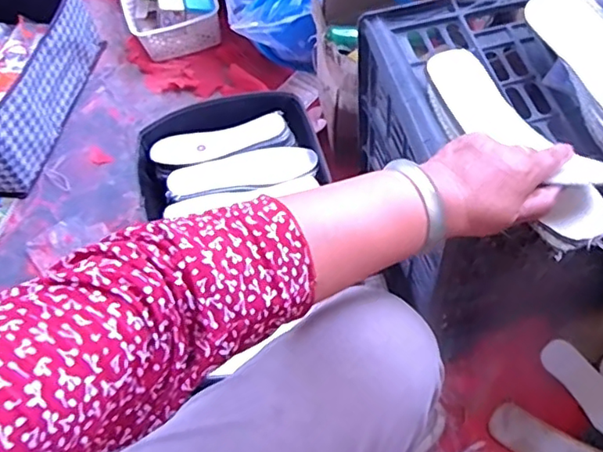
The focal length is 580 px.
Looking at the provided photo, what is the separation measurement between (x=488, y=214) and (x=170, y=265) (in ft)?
0.767

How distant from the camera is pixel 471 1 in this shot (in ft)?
2.039

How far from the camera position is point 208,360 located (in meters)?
0.369

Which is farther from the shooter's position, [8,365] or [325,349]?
[325,349]

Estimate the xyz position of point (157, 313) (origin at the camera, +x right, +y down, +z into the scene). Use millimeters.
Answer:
(-80, 49, 339)

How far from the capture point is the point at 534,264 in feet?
2.301

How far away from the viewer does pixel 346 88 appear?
922 millimetres

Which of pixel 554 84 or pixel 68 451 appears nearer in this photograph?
pixel 68 451

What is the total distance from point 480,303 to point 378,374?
409 mm

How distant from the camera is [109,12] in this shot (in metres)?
1.425

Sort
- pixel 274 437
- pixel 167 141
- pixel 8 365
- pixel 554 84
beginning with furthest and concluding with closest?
pixel 167 141
pixel 554 84
pixel 274 437
pixel 8 365

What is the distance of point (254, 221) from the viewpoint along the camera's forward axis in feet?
1.270

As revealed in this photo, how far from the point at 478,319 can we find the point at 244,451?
0.506 meters

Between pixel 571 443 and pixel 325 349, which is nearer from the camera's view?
pixel 325 349

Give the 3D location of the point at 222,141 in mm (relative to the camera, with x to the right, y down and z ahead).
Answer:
(-131, -144, 978)

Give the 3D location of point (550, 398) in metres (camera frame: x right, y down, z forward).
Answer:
(0.373, 0.256, 0.845)

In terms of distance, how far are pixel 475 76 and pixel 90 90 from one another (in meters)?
0.966

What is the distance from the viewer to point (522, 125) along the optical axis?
1.788ft

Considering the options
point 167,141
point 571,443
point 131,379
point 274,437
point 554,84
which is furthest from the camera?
point 167,141

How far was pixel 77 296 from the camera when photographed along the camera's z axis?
12.51 inches

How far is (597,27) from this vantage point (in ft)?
1.719

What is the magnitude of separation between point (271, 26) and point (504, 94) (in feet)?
2.069

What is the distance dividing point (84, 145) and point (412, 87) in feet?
2.724
